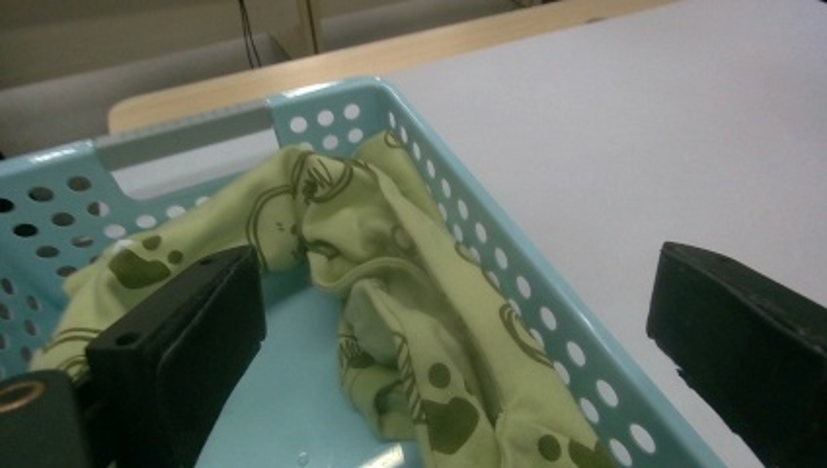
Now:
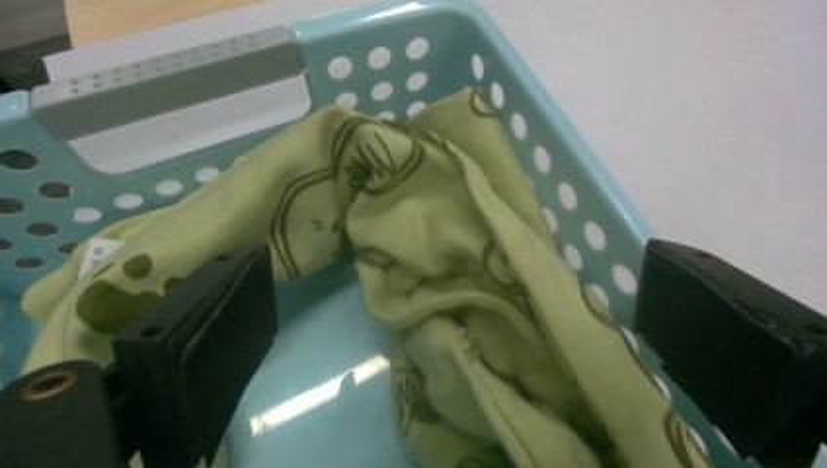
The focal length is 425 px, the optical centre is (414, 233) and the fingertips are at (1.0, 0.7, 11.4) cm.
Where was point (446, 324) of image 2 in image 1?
[366, 280]
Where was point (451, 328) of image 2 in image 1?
[370, 281]
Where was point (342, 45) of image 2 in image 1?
[298, 109]
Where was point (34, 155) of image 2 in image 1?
[90, 180]
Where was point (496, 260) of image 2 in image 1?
[400, 234]
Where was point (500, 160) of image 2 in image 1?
[406, 174]
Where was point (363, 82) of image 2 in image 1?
[316, 135]
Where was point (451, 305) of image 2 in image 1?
[371, 268]
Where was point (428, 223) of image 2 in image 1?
[359, 222]
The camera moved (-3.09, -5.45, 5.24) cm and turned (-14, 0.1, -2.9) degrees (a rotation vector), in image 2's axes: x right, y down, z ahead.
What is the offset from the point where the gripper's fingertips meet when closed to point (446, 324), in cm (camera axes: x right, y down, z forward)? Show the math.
Same point in image 1: (366, 280)
Lens distortion: small
With the camera's turn undone = (366, 280) rotated by (14, -0.1, 2.9) degrees = (365, 173)
Shift in y = 173 - 324 = -151 px
Pixels from centre = 173 - 233 = -60 px
Depth = (focal length * move down - pixels from centre * move ahead) / shift = (425 * (-5.45) - (-60) * 5.24) / (-151) = (-2316.25 - (-314.4)) / (-151) = -2001.85 / (-151) = 13.3 cm
Right of the camera = (x - centre x) * depth / focal length = (446 - 414) * 13.3 / 425 = 1.0 cm
Down from the camera = (y - centre y) * depth / focal length = (324 - 233) * 13.3 / 425 = 2.8 cm
From the fingertips = (right, down, depth) - fingertips = (1.0, 2.8, 13.3) - (1.0, 0.7, 11.4) = (0.0, 2.1, 1.9) cm
Between the fingers? no
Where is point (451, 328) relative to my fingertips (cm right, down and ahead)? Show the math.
Same point in image 1: (370, 281)
Lens distortion: small
With the camera's turn undone = (370, 281) rotated by (14, -0.1, 2.9) degrees = (369, 174)
Shift in y = 174 - 328 = -154 px
Pixels from centre = 174 - 233 = -59 px
Depth = (focal length * move down - pixels from centre * move ahead) / shift = (425 * (-5.45) - (-59) * 5.24) / (-154) = (-2316.25 - (-309.16)) / (-154) = -2007.09 / (-154) = 13.0 cm
Right of the camera = (x - centre x) * depth / focal length = (451 - 414) * 13.0 / 425 = 1.1 cm
Down from the camera = (y - centre y) * depth / focal length = (328 - 233) * 13.0 / 425 = 2.9 cm
From the fingertips = (right, down, depth) - fingertips = (1.1, 2.9, 13.0) - (1.0, 0.7, 11.4) = (0.1, 2.2, 1.6) cm
Between the fingers? no
